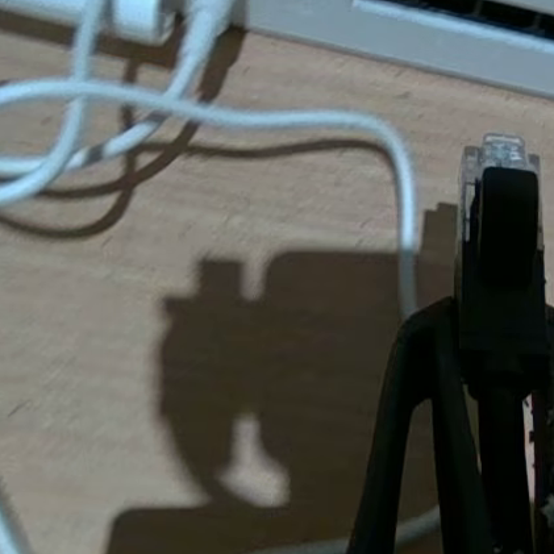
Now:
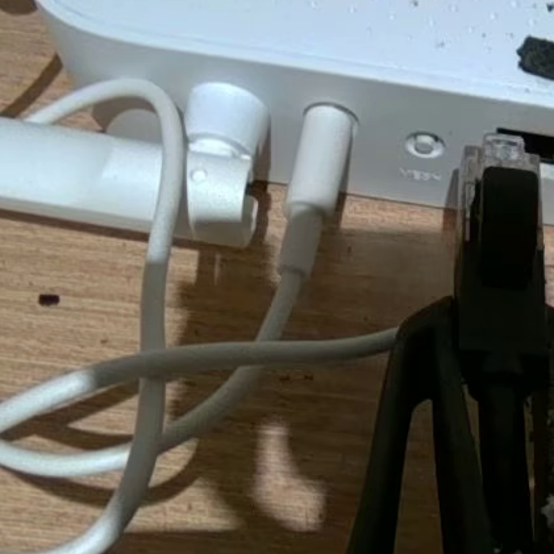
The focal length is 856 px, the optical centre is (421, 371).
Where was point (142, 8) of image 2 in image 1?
out of view
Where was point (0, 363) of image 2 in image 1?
out of view
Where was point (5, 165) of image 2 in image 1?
out of view
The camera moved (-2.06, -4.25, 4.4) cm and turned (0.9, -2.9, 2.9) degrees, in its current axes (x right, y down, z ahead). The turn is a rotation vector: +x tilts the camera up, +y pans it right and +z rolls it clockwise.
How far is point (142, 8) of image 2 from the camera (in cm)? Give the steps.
Same point in image 1: out of view, so can't triangulate
Depth by eye: about 12.9 cm
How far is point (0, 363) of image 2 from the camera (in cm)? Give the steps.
Same point in image 1: out of view, so can't triangulate
Depth by eye: about 14.2 cm
